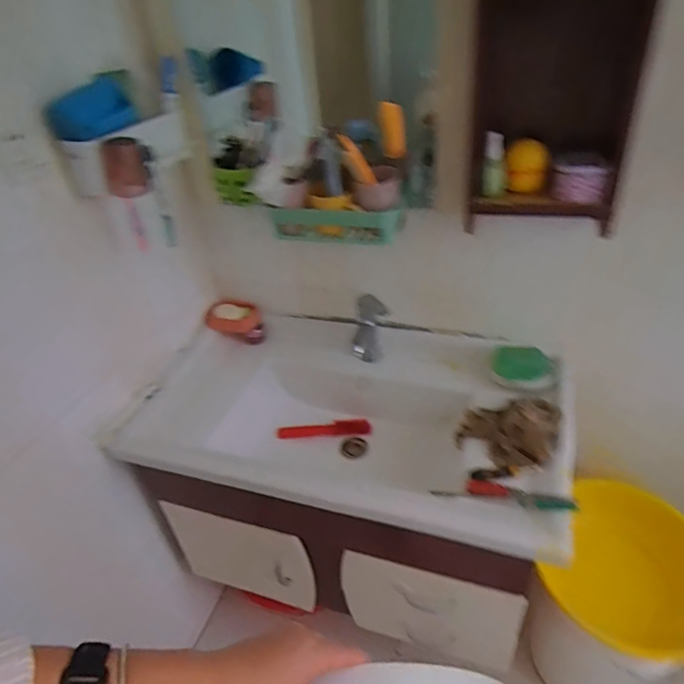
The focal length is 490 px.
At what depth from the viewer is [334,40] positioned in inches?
83.35

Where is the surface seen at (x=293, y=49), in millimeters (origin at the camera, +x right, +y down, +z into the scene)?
(-157, -946, 1577)

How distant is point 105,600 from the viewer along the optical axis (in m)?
1.084

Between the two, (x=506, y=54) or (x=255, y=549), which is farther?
(x=255, y=549)

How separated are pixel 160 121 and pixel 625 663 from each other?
1368 mm

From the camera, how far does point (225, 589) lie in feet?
4.013

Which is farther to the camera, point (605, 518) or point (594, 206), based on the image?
point (605, 518)

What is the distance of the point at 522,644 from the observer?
1210 mm

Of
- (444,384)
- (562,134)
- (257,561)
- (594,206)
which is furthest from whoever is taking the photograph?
(257,561)

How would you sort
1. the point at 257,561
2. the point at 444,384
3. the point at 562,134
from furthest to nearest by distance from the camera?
1. the point at 257,561
2. the point at 444,384
3. the point at 562,134

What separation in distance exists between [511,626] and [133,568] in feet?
2.689

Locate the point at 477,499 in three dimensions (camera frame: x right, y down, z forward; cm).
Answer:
(21.6, 25.1, 77.7)

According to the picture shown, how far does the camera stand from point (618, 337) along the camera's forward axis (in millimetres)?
965

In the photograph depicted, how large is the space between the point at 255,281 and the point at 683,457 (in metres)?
1.038

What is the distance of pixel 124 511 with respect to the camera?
1.037 m

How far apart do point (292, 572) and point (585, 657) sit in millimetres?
719

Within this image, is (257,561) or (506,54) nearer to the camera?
(506,54)

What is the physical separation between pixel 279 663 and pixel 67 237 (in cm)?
73.6

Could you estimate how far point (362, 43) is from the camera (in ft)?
7.095

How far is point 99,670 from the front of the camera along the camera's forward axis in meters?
0.339

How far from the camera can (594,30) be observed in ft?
2.400

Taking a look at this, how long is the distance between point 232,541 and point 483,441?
0.647 meters

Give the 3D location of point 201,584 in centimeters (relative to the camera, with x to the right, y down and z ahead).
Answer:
(-34.6, 59.9, 120.3)
